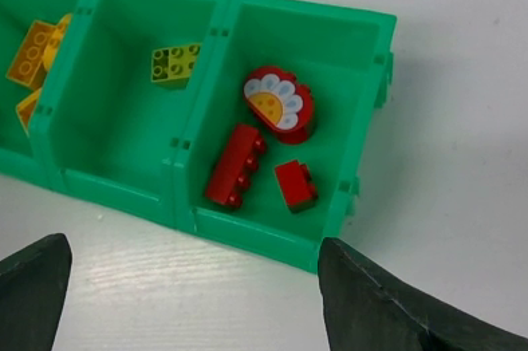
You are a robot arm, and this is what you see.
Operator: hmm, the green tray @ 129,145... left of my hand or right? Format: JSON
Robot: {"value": "left"}
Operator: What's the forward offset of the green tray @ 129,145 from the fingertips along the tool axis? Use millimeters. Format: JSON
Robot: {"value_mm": 245}
